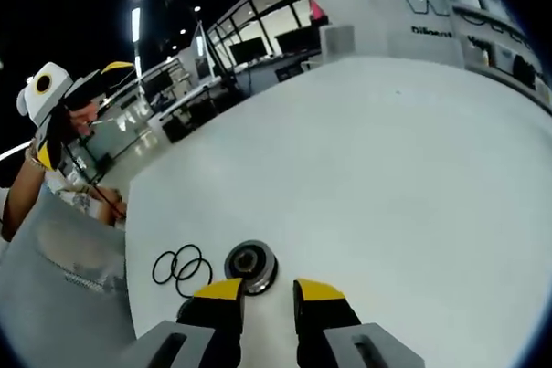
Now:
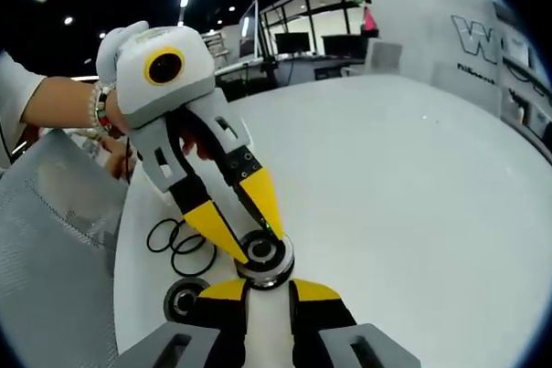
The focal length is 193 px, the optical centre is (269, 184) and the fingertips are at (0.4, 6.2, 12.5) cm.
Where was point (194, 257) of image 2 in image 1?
[194, 279]
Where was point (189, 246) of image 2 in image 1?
[189, 271]
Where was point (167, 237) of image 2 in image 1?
[169, 268]
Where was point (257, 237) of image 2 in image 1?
[240, 250]
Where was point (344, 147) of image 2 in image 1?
[312, 144]
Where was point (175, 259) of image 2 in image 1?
[179, 286]
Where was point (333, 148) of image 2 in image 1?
[301, 148]
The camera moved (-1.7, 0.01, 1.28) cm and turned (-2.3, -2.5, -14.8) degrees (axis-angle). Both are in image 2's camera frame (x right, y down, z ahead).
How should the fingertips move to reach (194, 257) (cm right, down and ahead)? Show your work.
Same point in image 1: (194, 279)
Lens distortion: too large to triangulate
Depth ≈ 15.1 cm
Right of the camera ≈ -6.6 cm
Down from the camera ≈ 6.3 cm
From the fingertips = (right, down, depth) - fingertips = (-6.6, 6.3, 15.1) - (0.4, 6.2, 12.5) = (-7.0, 0.1, 2.6) cm
Would the fingertips close on that exact spot? no
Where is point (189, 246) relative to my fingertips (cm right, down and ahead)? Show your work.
Same point in image 1: (189, 271)
Lens distortion: too large to triangulate
Depth ≈ 16.0 cm
Right of the camera ≈ -7.3 cm
Down from the camera ≈ 5.6 cm
From the fingertips = (right, down, depth) - fingertips = (-7.3, 5.6, 16.0) - (0.4, 6.2, 12.5) = (-7.7, -0.6, 3.5) cm
Would the fingertips close on that exact spot? no
